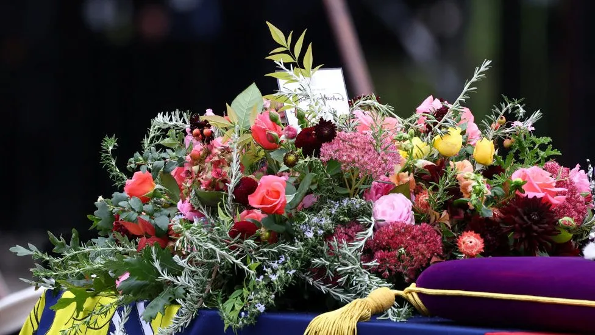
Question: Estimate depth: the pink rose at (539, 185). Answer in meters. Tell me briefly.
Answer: Roughly 1.39 meters.

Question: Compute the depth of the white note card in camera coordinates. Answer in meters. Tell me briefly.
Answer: Somewhere near 1.61 meters.

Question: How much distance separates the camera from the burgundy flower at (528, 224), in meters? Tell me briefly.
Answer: About 1.33 meters from the camera.

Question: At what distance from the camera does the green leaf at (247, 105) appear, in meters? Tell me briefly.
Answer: Roughly 1.50 meters from the viewpoint.

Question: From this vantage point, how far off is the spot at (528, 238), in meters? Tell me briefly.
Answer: Maybe 1.34 meters.

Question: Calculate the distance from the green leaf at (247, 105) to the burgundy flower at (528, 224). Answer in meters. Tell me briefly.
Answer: About 0.46 meters.

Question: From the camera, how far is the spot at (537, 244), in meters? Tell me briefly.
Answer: The spot at (537, 244) sits about 1.35 meters away.

